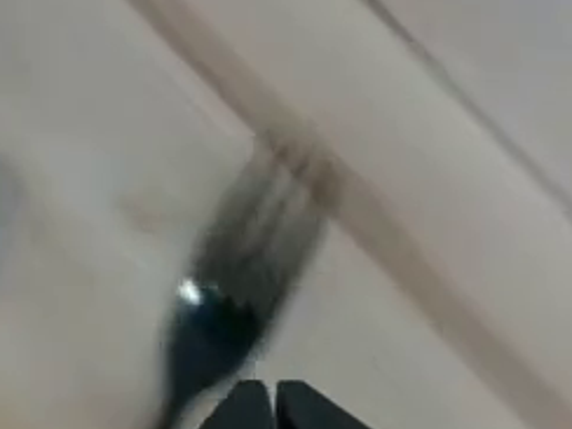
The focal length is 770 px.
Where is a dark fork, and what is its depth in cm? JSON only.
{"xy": [256, 247], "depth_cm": 19.0}
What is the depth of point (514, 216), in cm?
18.8
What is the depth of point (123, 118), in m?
0.193
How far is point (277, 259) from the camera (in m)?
0.189
